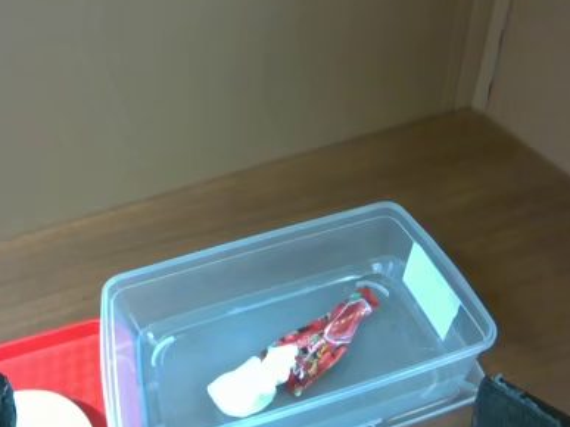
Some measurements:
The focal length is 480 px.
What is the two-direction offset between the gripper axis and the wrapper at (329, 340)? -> 8.4 cm right, 23.6 cm down
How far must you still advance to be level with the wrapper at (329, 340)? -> Around 31.5 cm
